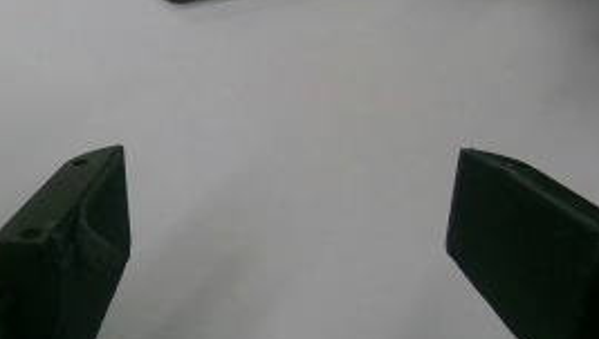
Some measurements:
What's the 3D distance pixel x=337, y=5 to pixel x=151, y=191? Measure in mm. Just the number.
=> 158
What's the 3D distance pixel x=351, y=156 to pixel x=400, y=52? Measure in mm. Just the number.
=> 82
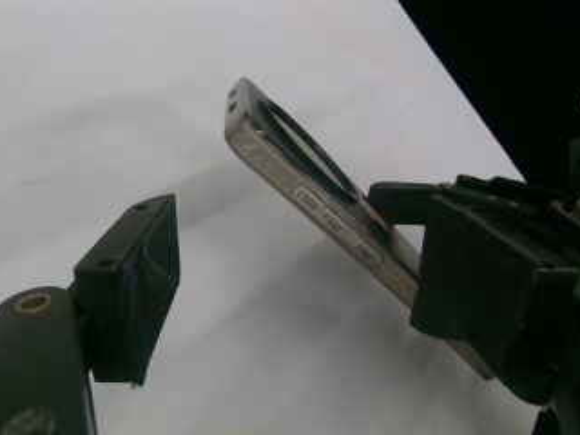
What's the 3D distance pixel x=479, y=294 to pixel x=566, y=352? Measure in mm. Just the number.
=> 18
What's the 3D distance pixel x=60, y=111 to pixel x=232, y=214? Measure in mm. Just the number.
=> 105
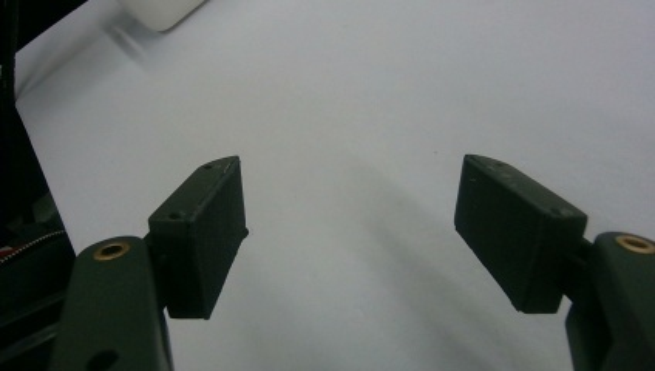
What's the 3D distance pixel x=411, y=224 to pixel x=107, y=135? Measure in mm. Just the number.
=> 263
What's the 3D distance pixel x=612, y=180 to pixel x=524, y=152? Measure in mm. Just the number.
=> 35
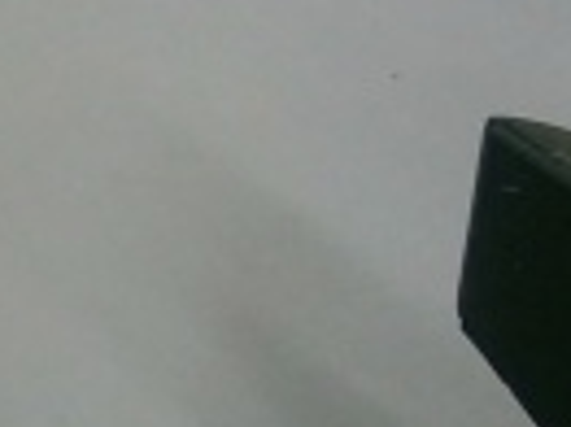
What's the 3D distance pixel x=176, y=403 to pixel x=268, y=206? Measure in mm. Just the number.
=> 39
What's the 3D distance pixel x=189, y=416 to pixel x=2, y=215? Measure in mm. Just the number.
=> 57
